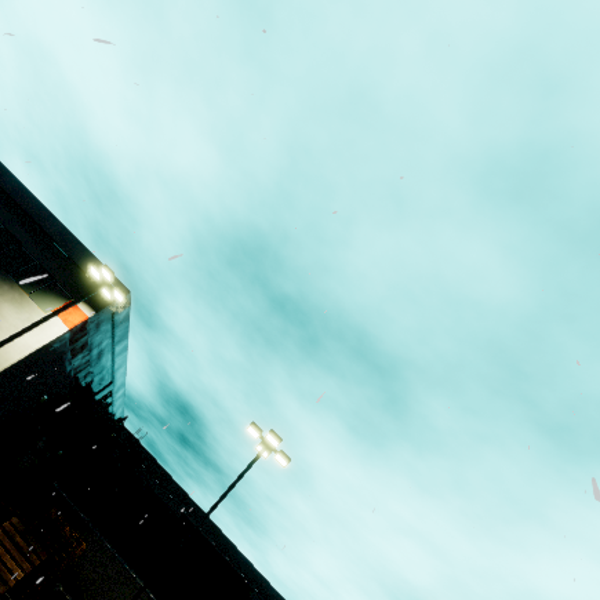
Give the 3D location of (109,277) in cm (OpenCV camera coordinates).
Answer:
(-933, -126, 2223)

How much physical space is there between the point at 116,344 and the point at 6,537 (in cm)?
1224

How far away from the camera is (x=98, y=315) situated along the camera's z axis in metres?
24.1

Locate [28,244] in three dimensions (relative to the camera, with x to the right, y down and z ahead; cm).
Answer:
(-1474, -319, 2471)

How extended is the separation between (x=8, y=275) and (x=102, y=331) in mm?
5482

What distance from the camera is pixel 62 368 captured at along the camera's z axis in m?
26.0

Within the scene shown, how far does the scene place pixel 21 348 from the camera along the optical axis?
21.8 m

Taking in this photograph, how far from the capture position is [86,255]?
25.1 meters

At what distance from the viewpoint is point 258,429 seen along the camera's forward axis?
2117 cm

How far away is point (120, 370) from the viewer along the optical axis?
32.3 m

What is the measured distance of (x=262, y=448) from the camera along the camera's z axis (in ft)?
69.1

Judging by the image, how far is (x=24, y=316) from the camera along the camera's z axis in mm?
22755

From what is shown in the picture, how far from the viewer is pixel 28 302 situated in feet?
76.0

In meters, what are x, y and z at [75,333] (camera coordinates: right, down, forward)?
(-11.46, 1.46, 23.62)
